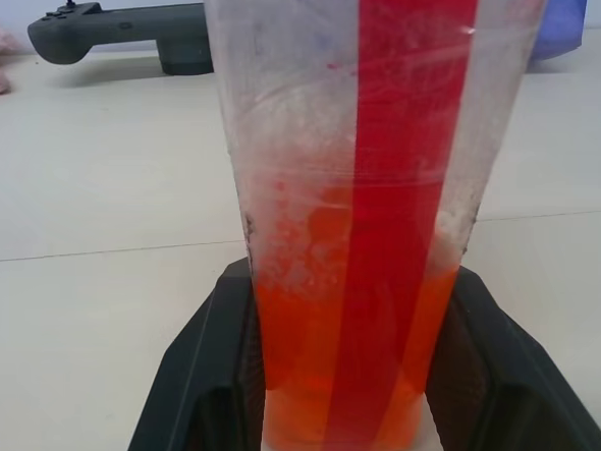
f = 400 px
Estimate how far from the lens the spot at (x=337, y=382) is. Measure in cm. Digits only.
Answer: 7.1
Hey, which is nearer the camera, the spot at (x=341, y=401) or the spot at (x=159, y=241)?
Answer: spot at (x=341, y=401)
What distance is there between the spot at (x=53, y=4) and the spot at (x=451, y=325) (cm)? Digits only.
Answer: 50.7
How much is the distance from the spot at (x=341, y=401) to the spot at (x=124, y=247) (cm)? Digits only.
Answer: 13.3
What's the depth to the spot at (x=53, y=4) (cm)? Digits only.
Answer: 41.4
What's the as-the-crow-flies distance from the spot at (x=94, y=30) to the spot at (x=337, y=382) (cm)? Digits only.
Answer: 38.1
